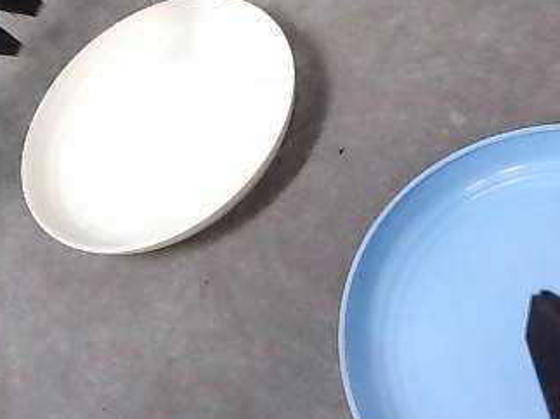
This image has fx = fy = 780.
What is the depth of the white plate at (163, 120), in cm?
49.3
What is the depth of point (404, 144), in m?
0.440
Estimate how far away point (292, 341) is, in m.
0.404
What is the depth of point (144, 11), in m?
0.564
